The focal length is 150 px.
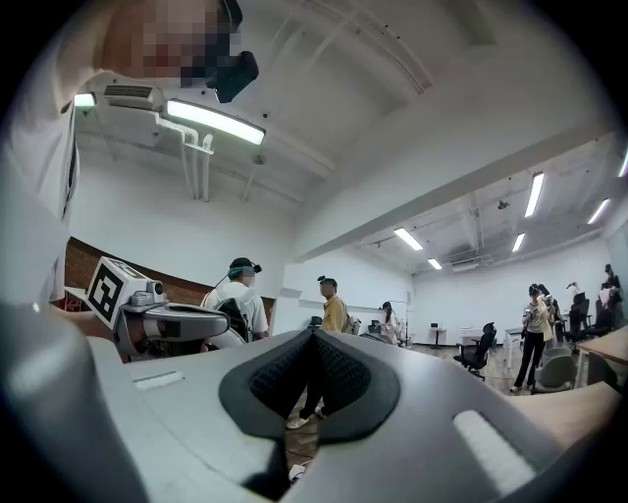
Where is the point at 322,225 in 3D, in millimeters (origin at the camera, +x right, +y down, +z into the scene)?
(121, -423, 2136)

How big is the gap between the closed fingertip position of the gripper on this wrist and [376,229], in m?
1.592

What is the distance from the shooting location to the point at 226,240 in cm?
239.1

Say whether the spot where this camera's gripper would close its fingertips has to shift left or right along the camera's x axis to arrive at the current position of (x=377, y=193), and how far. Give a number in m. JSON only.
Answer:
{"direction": "right", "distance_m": 0.652}

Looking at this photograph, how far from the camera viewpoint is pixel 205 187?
1.934m

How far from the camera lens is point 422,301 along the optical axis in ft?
16.545

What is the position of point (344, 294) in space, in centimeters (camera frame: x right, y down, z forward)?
(77.0, 99.7, 358.8)

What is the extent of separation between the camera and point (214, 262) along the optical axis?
87.54 inches

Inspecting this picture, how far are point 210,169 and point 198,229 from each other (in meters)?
1.059

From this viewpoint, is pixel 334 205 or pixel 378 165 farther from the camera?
pixel 334 205

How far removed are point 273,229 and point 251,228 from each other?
435 mm

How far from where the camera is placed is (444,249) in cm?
407.2

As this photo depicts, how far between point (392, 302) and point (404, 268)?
176.5 cm

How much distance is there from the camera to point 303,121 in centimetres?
157.8

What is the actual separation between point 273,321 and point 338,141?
313.2 centimetres

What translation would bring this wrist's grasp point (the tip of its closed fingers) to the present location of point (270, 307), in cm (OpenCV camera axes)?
(-82.0, 96.1, 254.1)

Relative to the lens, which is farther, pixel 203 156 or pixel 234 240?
pixel 234 240

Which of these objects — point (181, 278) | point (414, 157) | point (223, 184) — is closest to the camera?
point (414, 157)

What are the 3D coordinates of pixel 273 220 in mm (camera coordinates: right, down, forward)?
(-846, -701, 2961)

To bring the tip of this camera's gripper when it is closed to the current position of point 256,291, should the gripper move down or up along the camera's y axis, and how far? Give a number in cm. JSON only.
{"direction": "down", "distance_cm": 60.6}

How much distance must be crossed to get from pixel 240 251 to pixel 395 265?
5173 millimetres

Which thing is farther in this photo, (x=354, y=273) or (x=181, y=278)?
(x=354, y=273)

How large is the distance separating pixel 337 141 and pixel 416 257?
16.393 ft

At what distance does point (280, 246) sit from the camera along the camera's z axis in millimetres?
2921

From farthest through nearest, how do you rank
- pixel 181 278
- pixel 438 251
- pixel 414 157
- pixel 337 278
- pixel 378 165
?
pixel 438 251 > pixel 337 278 > pixel 181 278 > pixel 378 165 > pixel 414 157

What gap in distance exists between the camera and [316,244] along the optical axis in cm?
216.7

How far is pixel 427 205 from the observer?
104.7 cm
